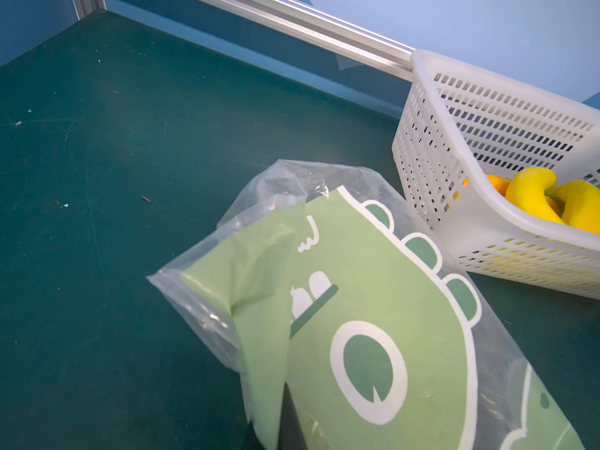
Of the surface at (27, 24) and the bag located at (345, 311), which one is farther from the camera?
The surface at (27, 24)
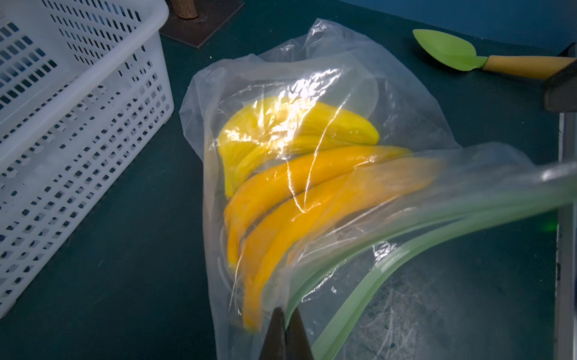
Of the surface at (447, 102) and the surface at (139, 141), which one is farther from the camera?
The surface at (447, 102)
